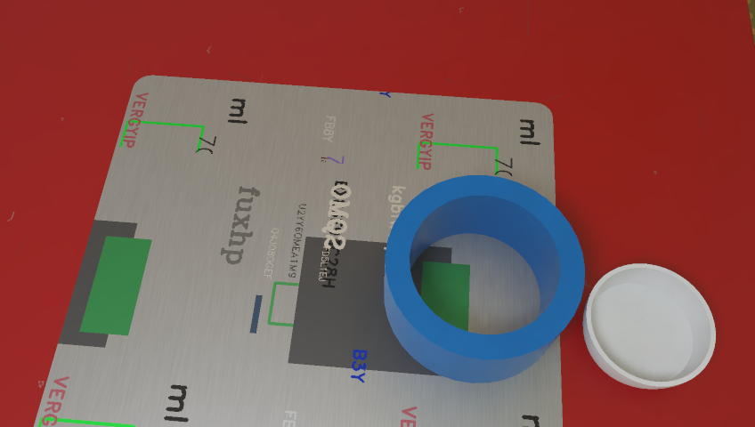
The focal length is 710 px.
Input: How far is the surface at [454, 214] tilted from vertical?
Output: 0°
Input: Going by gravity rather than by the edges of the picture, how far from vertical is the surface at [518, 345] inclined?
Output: 90°
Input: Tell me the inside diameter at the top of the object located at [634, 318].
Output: 6 centimetres
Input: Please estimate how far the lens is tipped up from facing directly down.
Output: 27°
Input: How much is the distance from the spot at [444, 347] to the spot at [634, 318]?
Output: 12 centimetres
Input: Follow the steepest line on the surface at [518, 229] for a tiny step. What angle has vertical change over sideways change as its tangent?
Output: 90°
